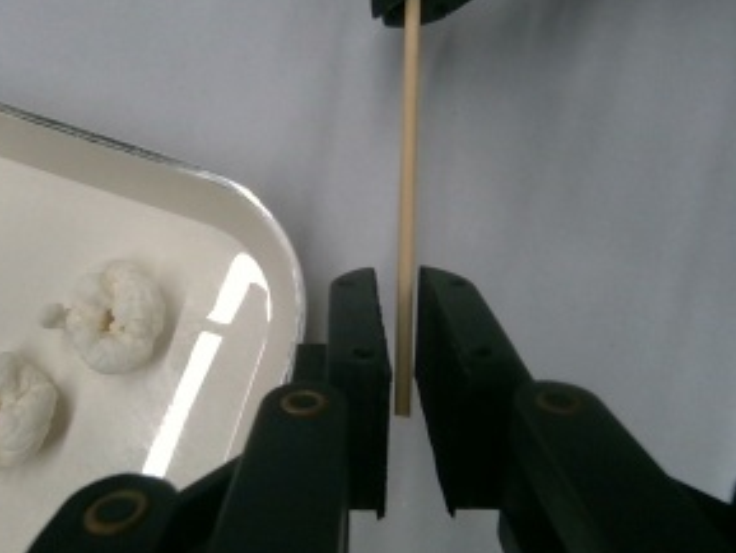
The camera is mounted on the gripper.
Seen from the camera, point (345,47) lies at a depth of 13.9 cm.
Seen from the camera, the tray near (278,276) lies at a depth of 12.3 cm.
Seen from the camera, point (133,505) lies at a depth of 5.5 cm.
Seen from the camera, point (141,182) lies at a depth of 12.3 cm.
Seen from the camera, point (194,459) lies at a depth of 12.3 cm.
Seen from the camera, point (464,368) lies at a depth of 7.3 cm.
